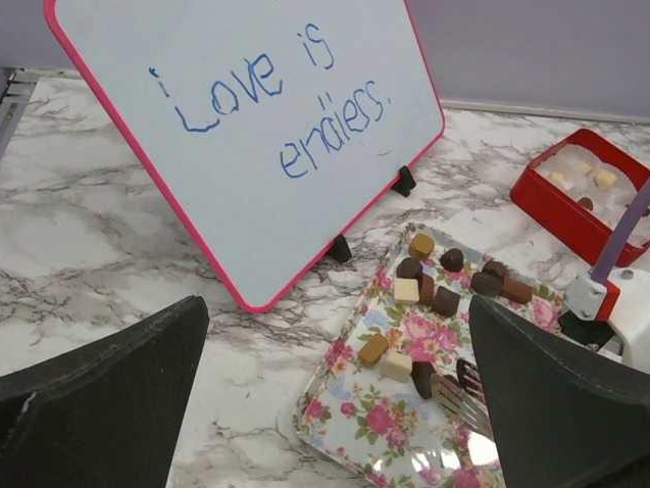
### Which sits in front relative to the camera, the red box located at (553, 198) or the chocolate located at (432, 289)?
chocolate

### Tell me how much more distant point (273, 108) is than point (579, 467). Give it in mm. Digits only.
364

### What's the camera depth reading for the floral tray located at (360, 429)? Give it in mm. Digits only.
395

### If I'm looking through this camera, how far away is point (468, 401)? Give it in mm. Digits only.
422

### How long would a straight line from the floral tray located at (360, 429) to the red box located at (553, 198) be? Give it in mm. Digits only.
390

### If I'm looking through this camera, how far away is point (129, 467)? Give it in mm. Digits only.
100

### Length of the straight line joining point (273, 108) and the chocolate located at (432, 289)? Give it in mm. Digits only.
248

